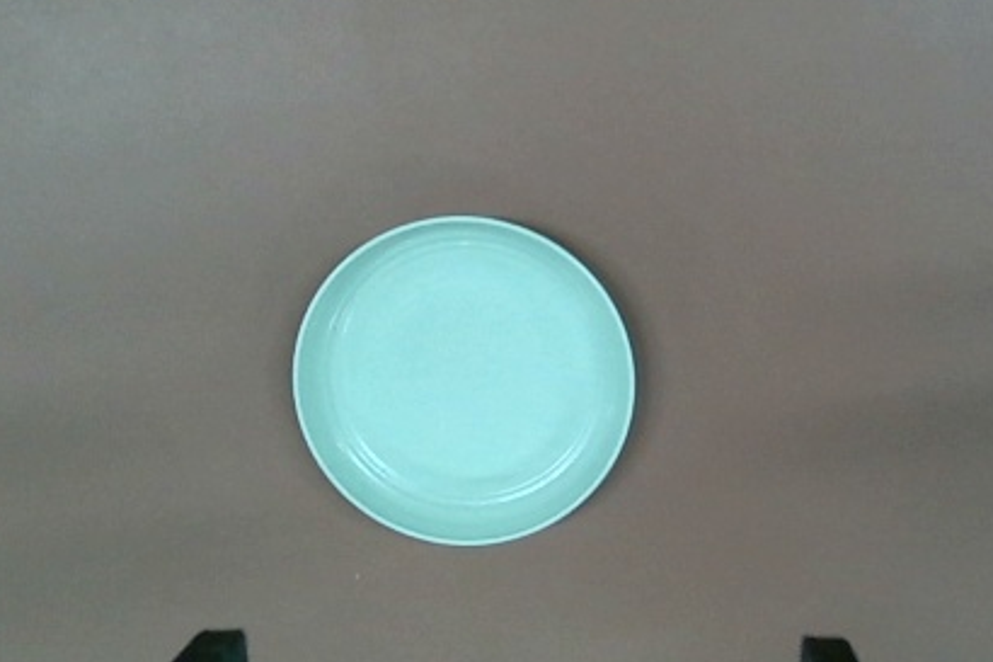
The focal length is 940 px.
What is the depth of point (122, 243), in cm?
55.5
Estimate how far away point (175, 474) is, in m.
0.585
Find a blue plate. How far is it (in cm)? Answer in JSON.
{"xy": [461, 362], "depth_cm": 56.4}
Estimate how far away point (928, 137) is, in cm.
54.2
